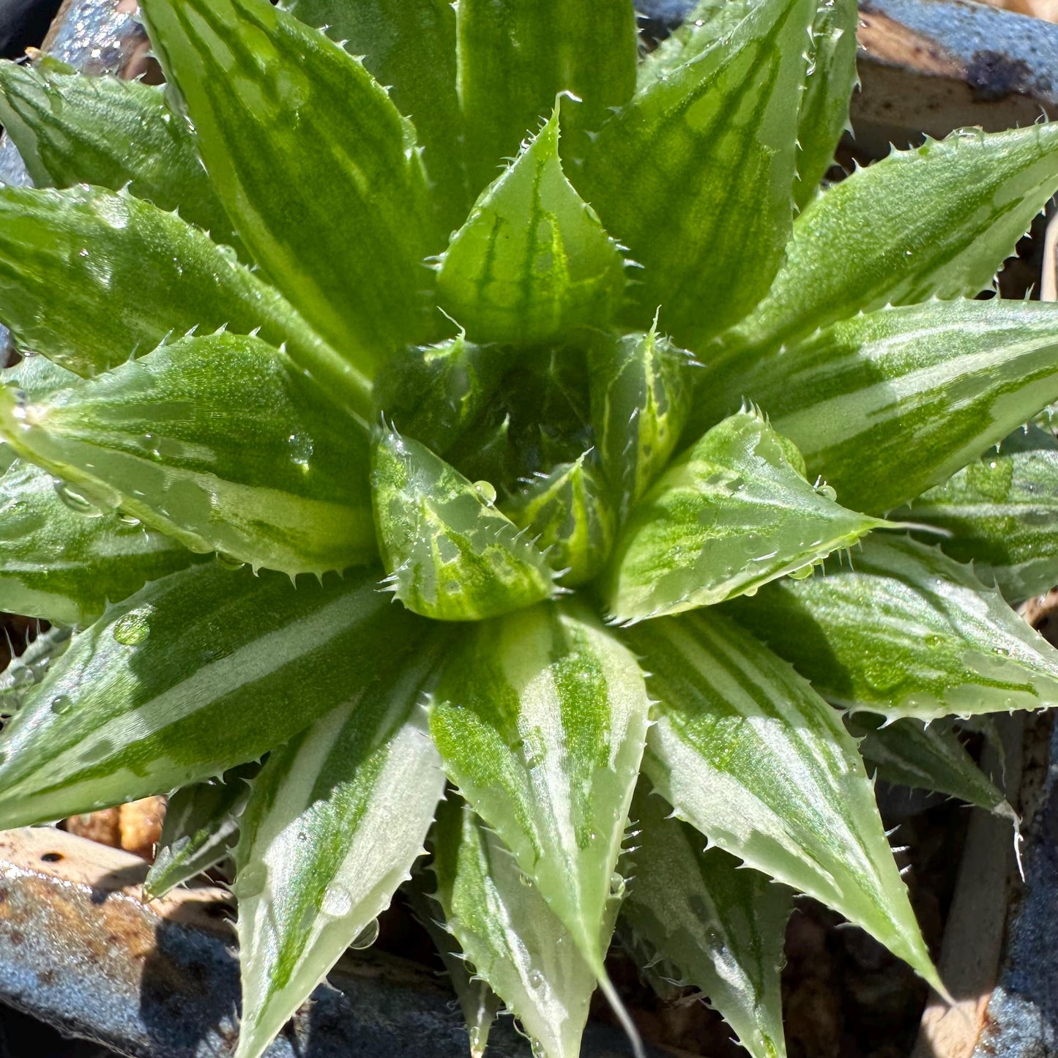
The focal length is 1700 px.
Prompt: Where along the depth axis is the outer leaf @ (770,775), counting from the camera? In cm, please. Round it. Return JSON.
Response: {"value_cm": 11}

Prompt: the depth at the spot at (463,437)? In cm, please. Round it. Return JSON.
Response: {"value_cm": 12}

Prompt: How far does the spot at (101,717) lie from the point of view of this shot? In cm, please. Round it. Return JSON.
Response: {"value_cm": 11}

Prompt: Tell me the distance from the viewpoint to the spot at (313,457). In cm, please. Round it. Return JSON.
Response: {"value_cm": 12}

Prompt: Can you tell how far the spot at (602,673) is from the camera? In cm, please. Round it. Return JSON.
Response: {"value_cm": 11}

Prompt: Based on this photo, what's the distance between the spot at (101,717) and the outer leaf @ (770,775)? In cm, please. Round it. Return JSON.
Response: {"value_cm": 4}

